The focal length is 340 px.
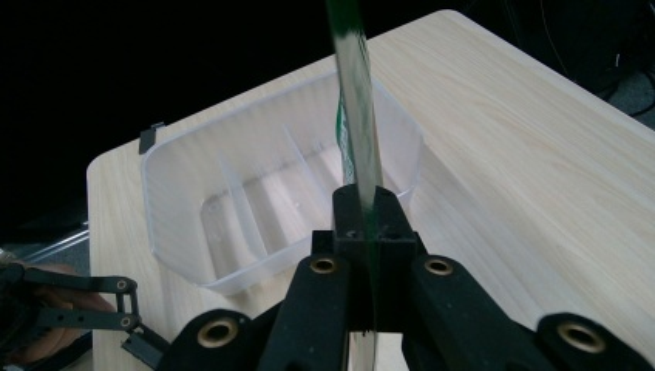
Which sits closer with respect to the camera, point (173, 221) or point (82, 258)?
point (173, 221)

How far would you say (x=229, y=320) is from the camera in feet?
0.194

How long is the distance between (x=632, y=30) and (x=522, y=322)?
4.277 ft

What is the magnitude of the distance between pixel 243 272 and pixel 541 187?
30.1cm

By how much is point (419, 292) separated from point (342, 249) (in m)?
0.020

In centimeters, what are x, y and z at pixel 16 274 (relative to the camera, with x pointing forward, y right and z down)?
(19.1, -17.7, 5.1)

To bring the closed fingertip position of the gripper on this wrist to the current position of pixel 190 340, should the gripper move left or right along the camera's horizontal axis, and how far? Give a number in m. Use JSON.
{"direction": "left", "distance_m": 0.031}

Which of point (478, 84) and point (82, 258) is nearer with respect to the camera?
point (478, 84)

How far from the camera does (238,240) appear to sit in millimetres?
354

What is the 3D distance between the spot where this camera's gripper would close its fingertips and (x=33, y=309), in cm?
20.1

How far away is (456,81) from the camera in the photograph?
447 millimetres

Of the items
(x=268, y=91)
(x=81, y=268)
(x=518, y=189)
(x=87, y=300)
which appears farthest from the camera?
(x=81, y=268)

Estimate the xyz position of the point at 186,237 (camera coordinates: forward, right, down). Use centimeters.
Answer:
(32.4, -13.7, 5.0)

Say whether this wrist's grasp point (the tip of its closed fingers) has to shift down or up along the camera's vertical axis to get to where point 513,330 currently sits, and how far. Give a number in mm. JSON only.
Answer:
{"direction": "down", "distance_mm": 16}

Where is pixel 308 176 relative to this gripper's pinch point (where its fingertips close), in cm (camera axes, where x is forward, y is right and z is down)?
(27.4, -3.1, -1.6)

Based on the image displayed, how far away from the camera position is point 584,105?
39.1 centimetres

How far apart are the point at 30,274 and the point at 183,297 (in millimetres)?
147

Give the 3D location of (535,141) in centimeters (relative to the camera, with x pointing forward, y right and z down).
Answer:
(37.2, 23.2, -4.9)

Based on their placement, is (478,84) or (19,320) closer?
(19,320)

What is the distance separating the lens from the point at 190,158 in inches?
13.49

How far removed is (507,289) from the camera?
0.287 meters

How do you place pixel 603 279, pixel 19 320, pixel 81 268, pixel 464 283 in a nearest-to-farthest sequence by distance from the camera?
pixel 464 283, pixel 19 320, pixel 603 279, pixel 81 268

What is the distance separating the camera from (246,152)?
0.367 metres

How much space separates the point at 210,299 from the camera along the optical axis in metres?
0.321

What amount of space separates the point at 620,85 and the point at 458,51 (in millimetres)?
1327

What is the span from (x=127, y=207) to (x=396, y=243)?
0.413 m

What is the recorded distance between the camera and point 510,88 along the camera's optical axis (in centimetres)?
42.4
